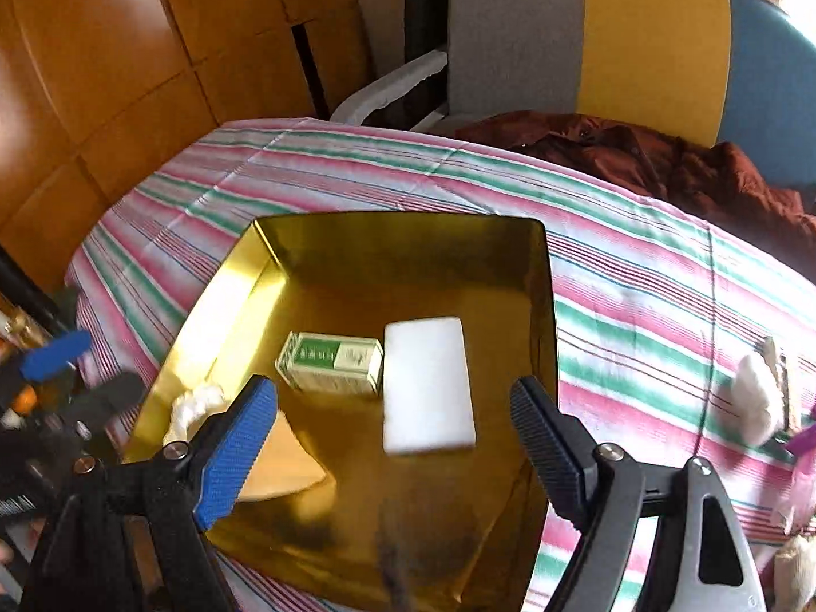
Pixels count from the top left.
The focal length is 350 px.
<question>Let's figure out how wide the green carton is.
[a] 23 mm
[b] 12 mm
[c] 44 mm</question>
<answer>[c]</answer>
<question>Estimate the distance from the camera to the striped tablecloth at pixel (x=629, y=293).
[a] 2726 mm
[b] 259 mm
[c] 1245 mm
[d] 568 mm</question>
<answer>[b]</answer>
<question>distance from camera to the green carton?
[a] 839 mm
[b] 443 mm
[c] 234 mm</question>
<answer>[c]</answer>
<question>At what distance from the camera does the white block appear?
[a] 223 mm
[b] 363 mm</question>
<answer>[a]</answer>
